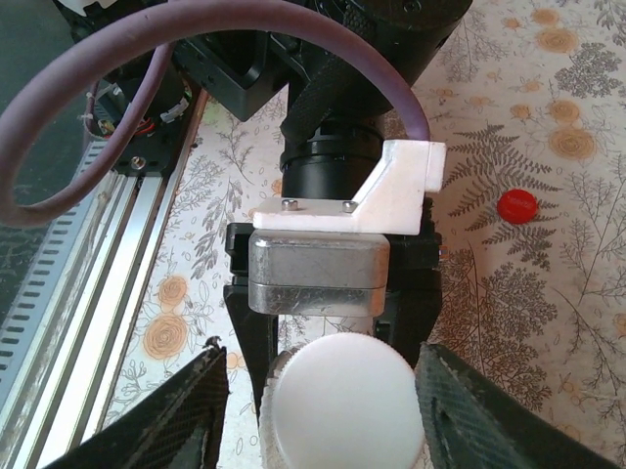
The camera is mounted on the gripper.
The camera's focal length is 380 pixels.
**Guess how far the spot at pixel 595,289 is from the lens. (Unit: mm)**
292

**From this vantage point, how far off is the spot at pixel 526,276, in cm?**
30.5

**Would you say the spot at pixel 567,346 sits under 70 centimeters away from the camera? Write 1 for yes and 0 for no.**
1

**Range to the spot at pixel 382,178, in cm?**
11.4

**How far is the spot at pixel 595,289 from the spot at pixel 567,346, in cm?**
5.3

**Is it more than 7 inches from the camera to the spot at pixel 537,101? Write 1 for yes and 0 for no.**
1

